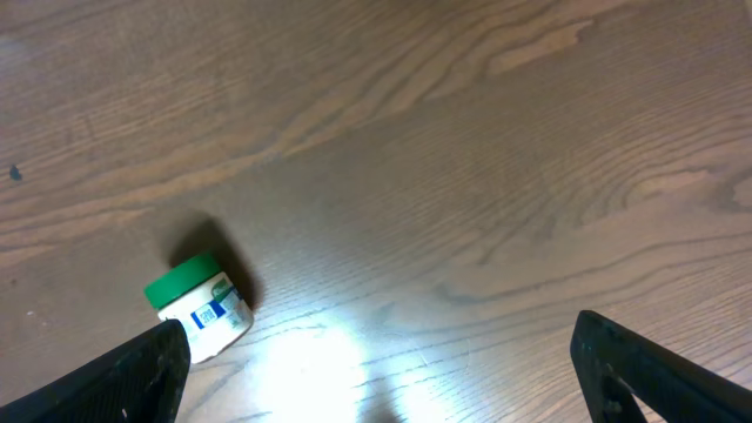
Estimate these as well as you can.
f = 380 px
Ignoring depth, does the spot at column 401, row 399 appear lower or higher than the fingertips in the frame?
lower
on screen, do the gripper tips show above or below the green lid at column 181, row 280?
below
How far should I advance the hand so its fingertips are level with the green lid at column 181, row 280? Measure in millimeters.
201
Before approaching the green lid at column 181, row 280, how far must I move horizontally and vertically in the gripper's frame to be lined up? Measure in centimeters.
left: 16.7 and down: 12.0
